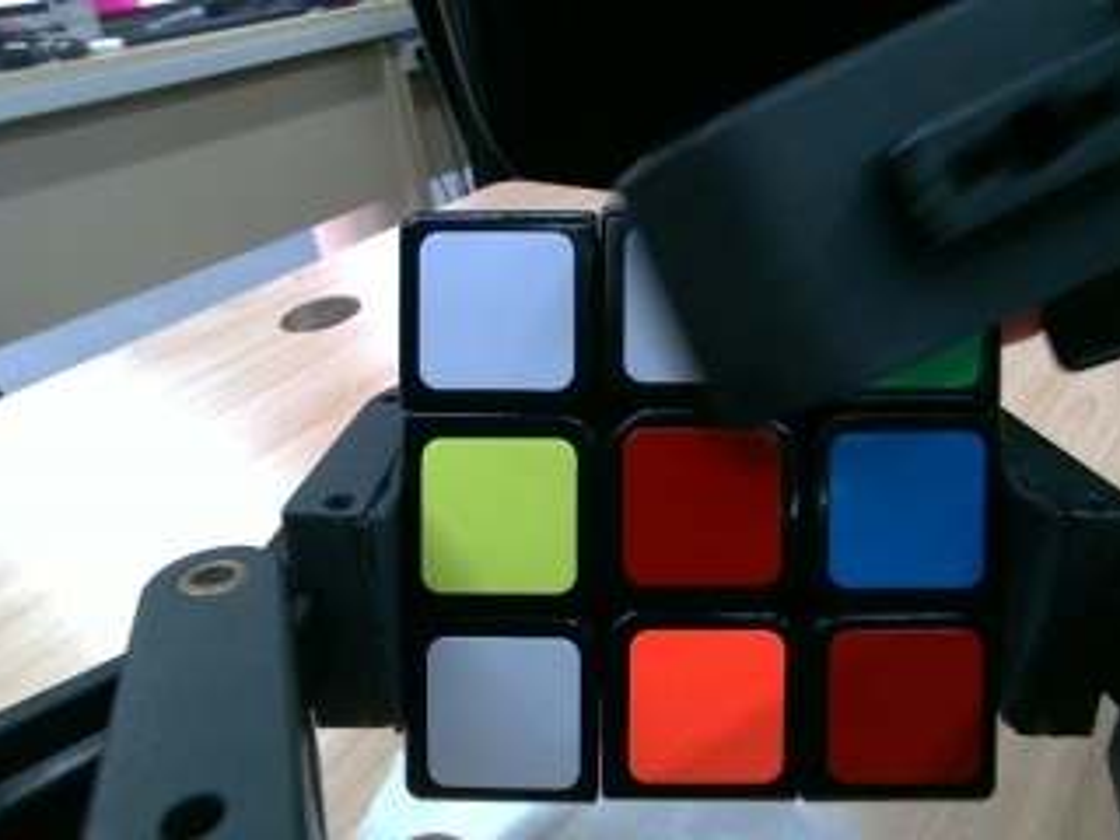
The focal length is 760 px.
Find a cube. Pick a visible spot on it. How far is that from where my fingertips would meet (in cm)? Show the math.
Where the fingertips would meet: at (662, 433), depth ≈ 11.2 cm
Cube: at (701, 526), depth ≈ 7.7 cm
Forward = object depth - fingertip depth = 7.7 - 11.2 = -3.5 cm
Right of the fingertips ≈ 0.1 cm
Down from the fingertips ≈ 0.9 cm
Total distance = sqrt(forward^2 + right^2 + down^2) = sqrt((-3.5)^2 + 0.1^2 + 0.9^2) = 3.6 cm
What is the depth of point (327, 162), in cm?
169.9
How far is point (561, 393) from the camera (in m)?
0.077
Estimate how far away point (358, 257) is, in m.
0.538
